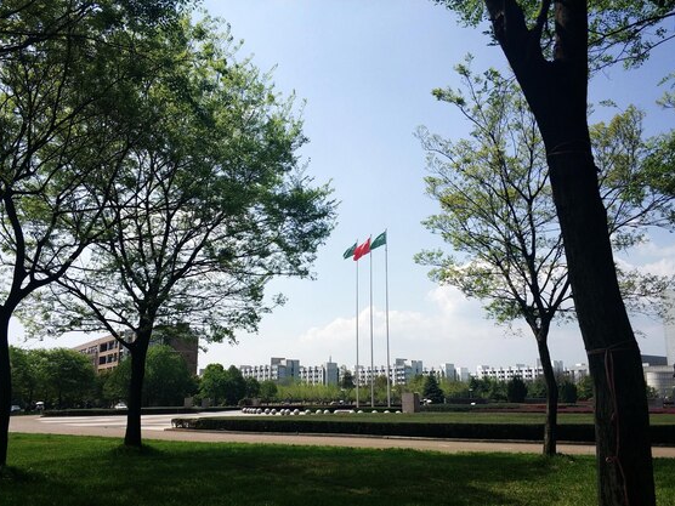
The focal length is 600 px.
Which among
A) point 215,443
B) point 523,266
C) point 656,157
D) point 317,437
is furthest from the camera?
point 317,437

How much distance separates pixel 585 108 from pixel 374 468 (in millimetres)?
9957

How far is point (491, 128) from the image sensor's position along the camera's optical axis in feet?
52.2

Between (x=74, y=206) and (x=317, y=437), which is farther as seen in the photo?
(x=317, y=437)

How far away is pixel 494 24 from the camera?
5.64m

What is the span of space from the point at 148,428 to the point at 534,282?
24.3m

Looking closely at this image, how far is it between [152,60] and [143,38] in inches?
45.0

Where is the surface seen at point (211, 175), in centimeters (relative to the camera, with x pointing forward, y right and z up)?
(1583, -336, 207)

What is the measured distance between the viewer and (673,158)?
13019mm

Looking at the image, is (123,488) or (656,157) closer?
(123,488)

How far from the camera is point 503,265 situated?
16.4m

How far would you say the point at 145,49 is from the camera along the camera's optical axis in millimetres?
10938

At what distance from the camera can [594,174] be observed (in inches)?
198

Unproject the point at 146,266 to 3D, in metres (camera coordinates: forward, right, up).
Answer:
(15.76, -5.10, -0.36)

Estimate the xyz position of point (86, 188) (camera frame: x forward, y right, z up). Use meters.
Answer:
(14.22, -6.04, 1.55)

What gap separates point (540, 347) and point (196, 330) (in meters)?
9.72

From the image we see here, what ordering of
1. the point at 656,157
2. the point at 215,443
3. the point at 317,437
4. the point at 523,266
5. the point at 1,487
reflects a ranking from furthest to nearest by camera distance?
the point at 317,437
the point at 215,443
the point at 523,266
the point at 656,157
the point at 1,487

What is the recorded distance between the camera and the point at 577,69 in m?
5.26

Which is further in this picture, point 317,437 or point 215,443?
point 317,437

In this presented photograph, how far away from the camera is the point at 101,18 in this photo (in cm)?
967

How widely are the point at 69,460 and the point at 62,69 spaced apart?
9559 millimetres

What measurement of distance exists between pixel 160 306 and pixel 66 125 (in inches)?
216

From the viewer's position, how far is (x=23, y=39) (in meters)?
9.87
